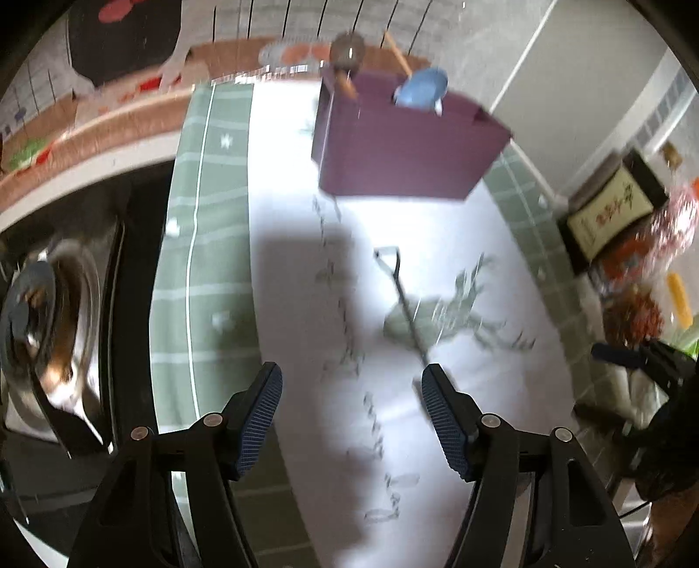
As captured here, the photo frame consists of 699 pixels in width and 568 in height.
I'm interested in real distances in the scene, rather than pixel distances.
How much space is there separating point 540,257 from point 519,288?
0.267ft

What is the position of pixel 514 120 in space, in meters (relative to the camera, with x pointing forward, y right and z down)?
(0.300, 0.262, -0.278)

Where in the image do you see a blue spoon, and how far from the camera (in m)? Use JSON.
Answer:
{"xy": [421, 88], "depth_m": 0.180}

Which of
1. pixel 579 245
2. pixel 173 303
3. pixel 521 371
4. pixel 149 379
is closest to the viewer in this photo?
pixel 149 379

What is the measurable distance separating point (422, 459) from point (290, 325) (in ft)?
0.44

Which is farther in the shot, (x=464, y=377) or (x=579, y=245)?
(x=579, y=245)

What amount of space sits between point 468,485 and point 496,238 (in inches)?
10.14

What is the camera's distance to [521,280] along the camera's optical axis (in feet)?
0.84

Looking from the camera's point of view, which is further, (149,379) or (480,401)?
(480,401)

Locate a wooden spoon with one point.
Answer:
[347,54]

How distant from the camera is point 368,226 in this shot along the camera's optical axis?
0.23 meters

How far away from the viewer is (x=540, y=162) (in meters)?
0.28

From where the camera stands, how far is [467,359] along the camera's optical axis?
20.1cm

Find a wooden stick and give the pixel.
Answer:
(403, 63)

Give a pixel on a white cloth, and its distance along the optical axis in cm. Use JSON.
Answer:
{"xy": [305, 328], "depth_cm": 18.4}

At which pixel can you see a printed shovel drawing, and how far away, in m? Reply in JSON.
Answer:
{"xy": [400, 301], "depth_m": 0.210}

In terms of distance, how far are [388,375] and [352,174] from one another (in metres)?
0.17

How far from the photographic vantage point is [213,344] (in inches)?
6.30

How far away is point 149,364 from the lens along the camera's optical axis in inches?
5.46

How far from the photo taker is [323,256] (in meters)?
0.21

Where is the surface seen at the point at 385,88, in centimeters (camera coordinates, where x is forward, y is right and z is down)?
(20.1, 3.4, -20.0)

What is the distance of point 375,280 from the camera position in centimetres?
21.3
